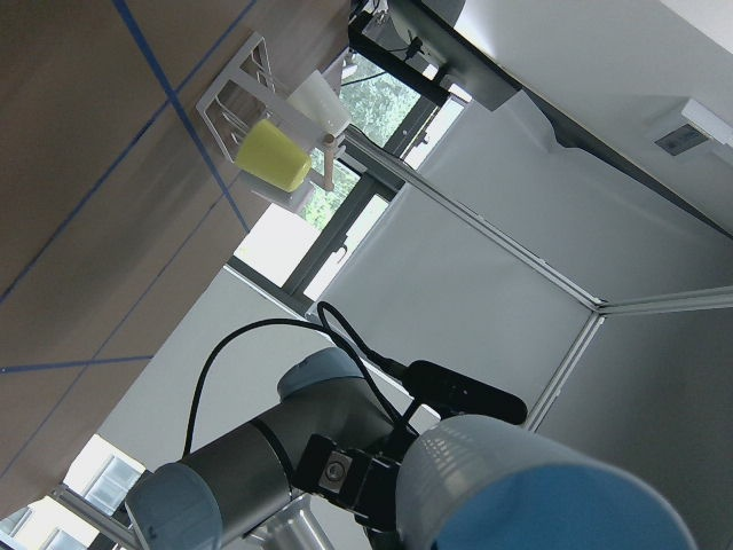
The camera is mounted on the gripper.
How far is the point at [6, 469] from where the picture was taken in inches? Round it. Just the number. 36
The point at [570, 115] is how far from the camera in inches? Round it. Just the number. 115
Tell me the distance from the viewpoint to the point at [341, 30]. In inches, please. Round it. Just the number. 40
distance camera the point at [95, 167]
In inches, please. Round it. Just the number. 23
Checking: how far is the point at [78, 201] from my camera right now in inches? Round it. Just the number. 23
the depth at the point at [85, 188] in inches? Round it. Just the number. 23
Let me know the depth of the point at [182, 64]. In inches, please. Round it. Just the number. 24
